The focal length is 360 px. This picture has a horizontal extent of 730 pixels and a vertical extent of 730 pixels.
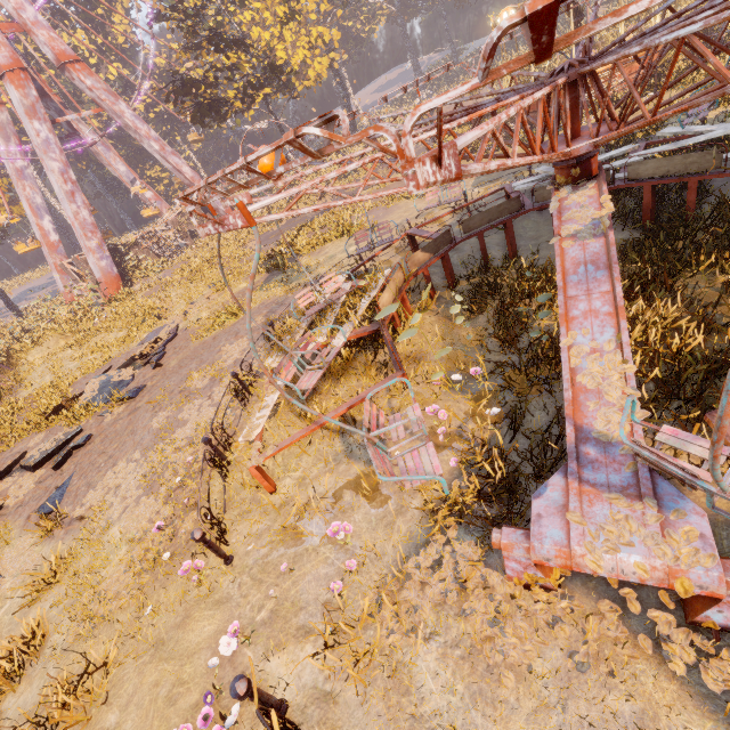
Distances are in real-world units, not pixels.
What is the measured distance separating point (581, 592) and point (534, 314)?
181 inches

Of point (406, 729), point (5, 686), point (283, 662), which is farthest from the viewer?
point (5, 686)

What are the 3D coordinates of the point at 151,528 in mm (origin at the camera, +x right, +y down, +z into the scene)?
(-3580, 2740, 6109)

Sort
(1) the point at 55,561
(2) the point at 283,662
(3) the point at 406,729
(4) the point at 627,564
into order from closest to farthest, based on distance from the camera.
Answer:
(4) the point at 627,564, (3) the point at 406,729, (2) the point at 283,662, (1) the point at 55,561

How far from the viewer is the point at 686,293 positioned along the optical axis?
536 centimetres

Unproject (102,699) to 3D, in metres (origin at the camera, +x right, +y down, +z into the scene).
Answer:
(-3.04, 3.87, 4.22)

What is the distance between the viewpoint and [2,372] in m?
22.9

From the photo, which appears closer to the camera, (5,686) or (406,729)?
(406,729)

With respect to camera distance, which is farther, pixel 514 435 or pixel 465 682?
pixel 514 435

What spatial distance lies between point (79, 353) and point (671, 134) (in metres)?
26.5

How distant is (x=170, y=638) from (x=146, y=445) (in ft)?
16.6

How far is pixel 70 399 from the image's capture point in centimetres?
1344

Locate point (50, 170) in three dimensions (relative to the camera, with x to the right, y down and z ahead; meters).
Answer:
(-22.88, -14.16, 26.58)

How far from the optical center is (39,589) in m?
6.29

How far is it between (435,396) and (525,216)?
26.5 feet

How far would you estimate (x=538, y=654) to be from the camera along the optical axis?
9.73 ft

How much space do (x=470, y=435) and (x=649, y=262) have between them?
472 centimetres

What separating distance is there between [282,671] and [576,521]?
3.25 metres

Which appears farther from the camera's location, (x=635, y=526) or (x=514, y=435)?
(x=514, y=435)

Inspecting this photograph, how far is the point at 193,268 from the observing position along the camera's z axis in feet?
79.8

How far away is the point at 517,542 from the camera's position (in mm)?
3191

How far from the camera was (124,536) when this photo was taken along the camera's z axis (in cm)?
626

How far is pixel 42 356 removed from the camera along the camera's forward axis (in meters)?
22.2
